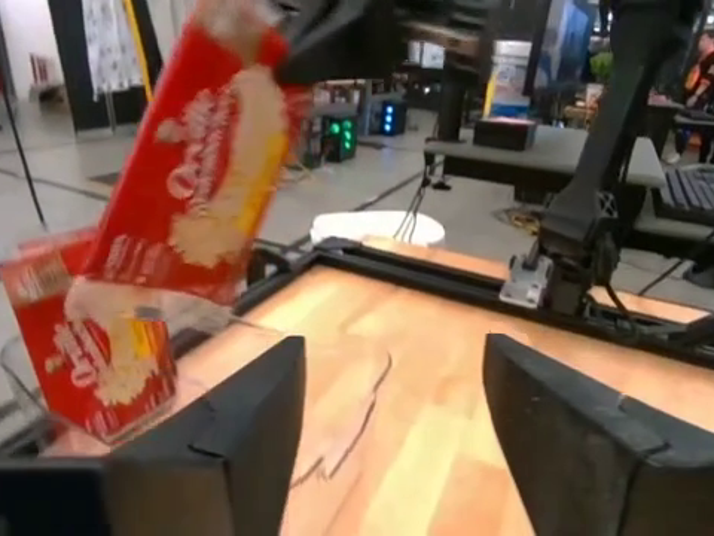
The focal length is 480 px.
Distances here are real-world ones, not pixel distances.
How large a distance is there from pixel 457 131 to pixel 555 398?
1050 mm

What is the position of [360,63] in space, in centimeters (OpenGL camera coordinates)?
(0.2, 12.5, -29.6)

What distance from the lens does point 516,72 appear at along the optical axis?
114.9 centimetres

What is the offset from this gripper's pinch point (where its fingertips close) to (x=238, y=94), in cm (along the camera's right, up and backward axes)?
(-7.2, 11.2, -14.5)

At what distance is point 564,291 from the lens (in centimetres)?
63.0

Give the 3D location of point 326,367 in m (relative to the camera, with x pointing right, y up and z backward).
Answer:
(-0.033, -0.107, -0.522)

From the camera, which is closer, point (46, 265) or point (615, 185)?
point (46, 265)

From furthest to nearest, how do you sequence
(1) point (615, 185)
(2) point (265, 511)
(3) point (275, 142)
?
(1) point (615, 185), (3) point (275, 142), (2) point (265, 511)

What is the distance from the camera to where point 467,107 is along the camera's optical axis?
3.517 feet

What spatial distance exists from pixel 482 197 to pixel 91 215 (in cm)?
299.3

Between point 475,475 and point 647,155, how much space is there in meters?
0.94

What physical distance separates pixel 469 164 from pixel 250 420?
1.00 metres

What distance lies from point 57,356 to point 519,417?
36.8cm

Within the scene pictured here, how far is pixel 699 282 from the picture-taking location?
2.75 m

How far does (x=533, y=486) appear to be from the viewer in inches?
3.20

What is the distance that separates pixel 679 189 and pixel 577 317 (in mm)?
571

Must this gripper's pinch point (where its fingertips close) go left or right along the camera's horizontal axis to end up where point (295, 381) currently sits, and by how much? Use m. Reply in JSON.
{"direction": "left", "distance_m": 0.021}

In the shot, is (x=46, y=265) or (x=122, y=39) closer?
(x=46, y=265)

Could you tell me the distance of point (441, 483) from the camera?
391 millimetres

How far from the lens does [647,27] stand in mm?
512

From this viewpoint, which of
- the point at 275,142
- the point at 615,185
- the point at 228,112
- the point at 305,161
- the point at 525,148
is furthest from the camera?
the point at 305,161

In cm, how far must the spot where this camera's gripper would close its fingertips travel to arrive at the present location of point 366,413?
37.1

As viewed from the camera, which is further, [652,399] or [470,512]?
[652,399]

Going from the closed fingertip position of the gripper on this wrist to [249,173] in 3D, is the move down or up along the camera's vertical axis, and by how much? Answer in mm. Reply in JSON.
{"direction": "up", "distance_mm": 75}

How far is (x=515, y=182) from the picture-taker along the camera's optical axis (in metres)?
0.97

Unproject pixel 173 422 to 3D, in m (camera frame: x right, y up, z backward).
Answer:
(-0.025, -0.021, -0.065)

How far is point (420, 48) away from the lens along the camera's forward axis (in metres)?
0.29
